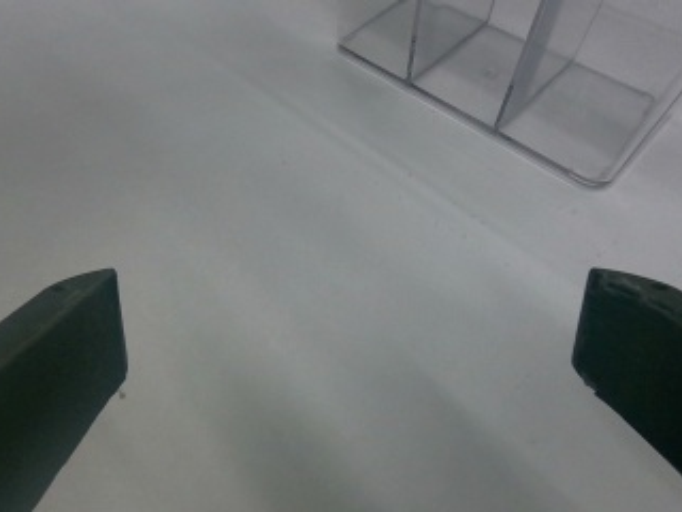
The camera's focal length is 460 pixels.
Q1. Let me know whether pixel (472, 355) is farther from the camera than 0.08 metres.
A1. Yes

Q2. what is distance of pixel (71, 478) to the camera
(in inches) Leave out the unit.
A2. 4.6

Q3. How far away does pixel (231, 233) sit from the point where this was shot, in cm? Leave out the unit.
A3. 15.6

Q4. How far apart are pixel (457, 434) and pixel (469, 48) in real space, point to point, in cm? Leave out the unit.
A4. 16.0

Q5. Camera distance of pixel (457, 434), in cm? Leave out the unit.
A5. 12.3

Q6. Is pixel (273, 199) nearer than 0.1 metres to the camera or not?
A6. No

